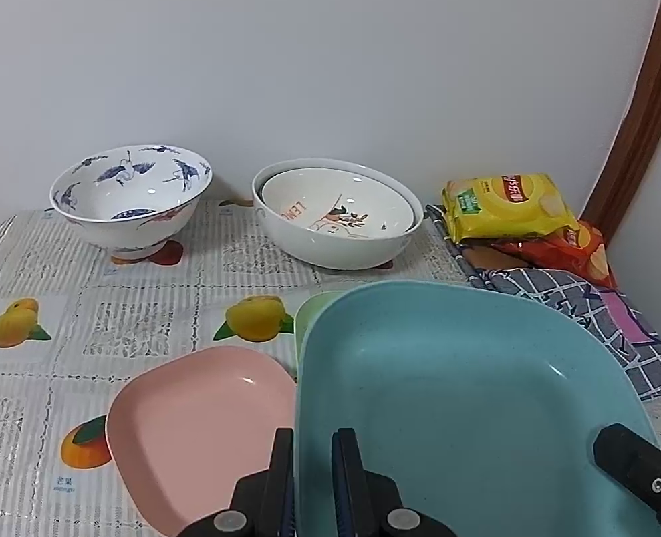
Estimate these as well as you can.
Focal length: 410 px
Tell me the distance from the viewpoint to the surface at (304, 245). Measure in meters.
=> 0.408 m
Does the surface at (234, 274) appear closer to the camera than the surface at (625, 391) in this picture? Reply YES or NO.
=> NO
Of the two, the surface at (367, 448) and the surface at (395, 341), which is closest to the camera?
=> the surface at (367, 448)
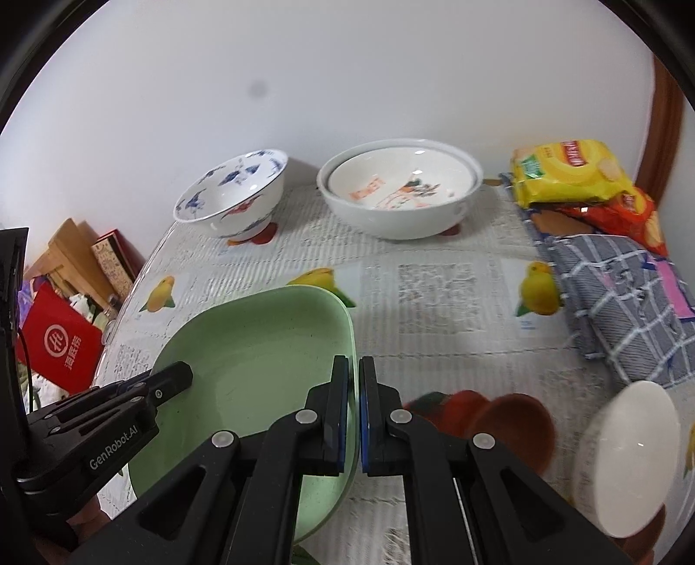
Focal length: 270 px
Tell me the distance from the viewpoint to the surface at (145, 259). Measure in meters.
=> 0.610 m
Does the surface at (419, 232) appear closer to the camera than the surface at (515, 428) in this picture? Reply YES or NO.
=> NO
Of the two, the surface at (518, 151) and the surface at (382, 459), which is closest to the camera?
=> the surface at (382, 459)
